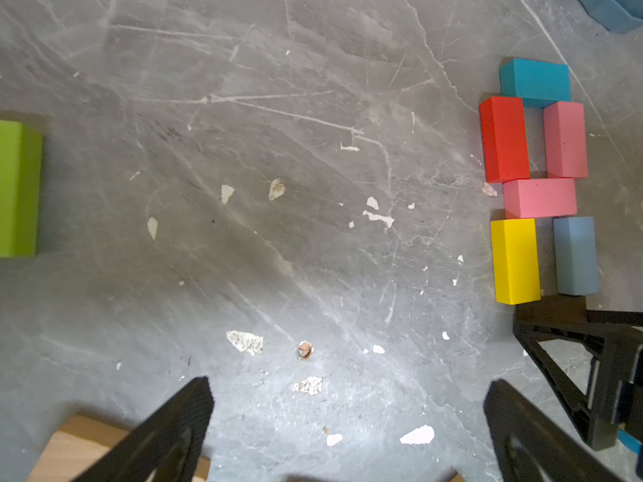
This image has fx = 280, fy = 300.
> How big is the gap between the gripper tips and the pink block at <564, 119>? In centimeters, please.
27.4 cm away.
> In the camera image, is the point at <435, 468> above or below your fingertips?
The point at <435, 468> appears below the fingertips in the camera image.
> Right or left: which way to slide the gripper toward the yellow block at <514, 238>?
Right, that's it.
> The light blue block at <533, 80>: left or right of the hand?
Hmm, right.
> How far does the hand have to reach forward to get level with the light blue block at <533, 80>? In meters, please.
About 0.196 m along the axis.
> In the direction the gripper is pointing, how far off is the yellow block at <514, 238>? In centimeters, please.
About 13.0 cm, forward only.
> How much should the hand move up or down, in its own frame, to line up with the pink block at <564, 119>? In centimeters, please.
Go 6.2 cm up.
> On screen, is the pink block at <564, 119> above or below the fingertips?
In the shot, the pink block at <564, 119> is above the fingertips.
